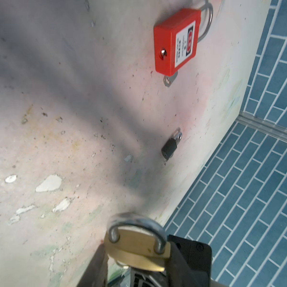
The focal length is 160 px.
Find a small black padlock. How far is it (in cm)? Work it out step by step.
Location: (170, 146)
Edge pixels: (163, 157), (181, 131)
Span in the image = √((181 − 163)² + (157 − 131)²) = 32 px
Real span ≈ 5.6 cm
Distance = focal length × real span ÷ span in the image = 160 × 5.6 ÷ 32 = 28.0 cm
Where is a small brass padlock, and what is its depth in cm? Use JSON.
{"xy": [137, 244], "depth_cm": 9.3}
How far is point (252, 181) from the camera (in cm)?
65.3
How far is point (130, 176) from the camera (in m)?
0.245
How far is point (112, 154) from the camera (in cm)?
19.0
